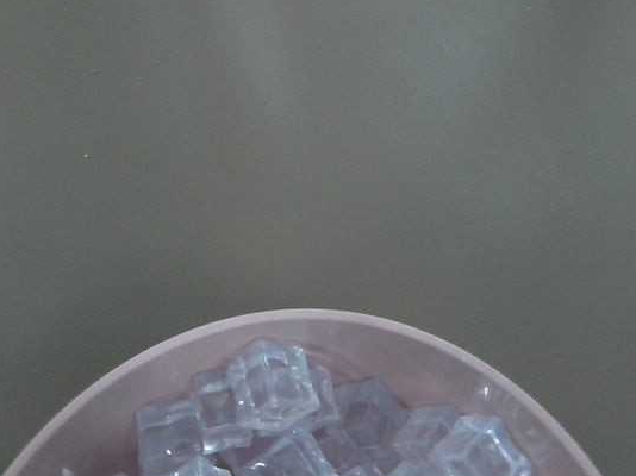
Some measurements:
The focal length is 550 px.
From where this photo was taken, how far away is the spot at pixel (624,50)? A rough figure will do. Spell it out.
Thirty-three centimetres.
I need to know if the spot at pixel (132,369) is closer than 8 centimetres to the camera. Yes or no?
No.
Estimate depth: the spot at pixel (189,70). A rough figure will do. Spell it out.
Thirty-three centimetres.
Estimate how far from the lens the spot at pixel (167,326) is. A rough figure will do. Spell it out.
Twenty-eight centimetres.
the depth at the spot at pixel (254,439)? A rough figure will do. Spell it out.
Twenty centimetres.
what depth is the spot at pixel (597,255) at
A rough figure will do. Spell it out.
Twenty-nine centimetres.
